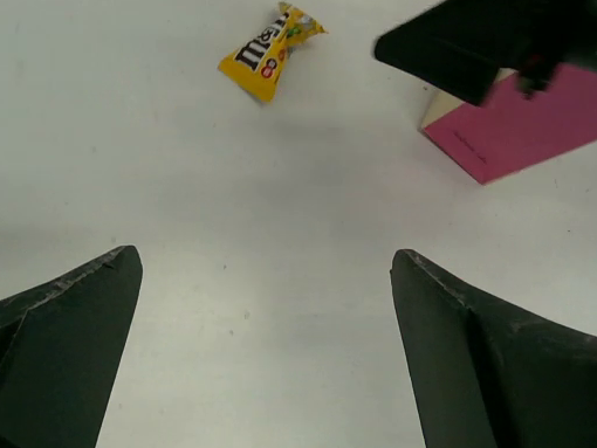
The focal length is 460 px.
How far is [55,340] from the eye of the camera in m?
0.095

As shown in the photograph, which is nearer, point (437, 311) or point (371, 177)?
point (437, 311)

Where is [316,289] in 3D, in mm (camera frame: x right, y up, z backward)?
(17, -60, -430)

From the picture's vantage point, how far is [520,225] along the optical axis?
57.7 cm

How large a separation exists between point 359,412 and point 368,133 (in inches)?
11.38

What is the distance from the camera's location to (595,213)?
2.142 ft

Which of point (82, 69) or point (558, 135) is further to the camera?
point (558, 135)

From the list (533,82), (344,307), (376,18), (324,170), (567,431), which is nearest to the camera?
(567,431)

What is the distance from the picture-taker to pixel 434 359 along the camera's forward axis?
110 millimetres

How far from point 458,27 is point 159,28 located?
0.311 metres

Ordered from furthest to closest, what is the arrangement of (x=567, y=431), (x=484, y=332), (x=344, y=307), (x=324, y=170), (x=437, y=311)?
(x=324, y=170), (x=344, y=307), (x=437, y=311), (x=484, y=332), (x=567, y=431)

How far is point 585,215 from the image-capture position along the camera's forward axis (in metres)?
0.641

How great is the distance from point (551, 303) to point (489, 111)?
9.63 inches

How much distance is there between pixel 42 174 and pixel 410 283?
33.2cm

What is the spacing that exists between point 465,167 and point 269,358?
0.335 meters

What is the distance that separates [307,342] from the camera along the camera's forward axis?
41.0cm

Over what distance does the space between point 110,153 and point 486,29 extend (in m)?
0.301

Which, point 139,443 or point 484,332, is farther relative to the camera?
point 139,443

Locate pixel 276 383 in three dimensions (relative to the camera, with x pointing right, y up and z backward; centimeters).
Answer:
(-1.8, -13.2, -38.7)

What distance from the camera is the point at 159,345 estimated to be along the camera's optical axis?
0.356 metres

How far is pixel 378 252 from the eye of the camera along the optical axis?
1.553ft

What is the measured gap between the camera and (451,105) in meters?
0.516

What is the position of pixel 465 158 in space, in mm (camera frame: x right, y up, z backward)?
(198, 78, -550)
